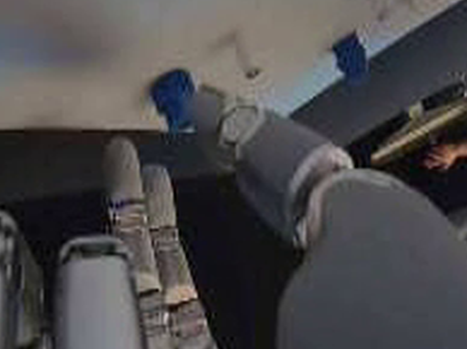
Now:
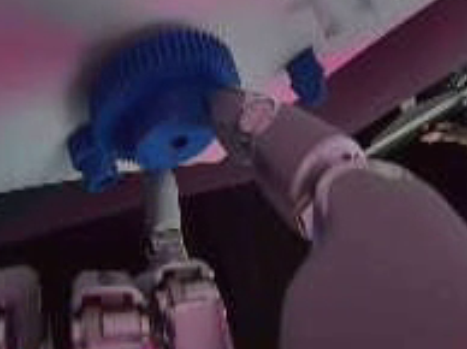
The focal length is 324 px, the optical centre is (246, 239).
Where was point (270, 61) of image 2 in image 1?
[321, 40]
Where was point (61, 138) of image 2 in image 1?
[145, 83]
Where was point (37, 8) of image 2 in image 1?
out of view
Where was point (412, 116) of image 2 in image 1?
[419, 122]
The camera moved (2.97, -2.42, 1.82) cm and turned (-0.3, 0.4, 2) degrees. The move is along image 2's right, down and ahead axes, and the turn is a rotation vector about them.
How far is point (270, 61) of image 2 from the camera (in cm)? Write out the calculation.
Match in image 1: (321, 40)
Lens distortion: too large to triangulate
Depth ≈ 16.5 cm
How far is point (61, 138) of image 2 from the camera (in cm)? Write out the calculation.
Match in image 1: (145, 83)
Lens distortion: too large to triangulate
Depth ≈ 12.2 cm
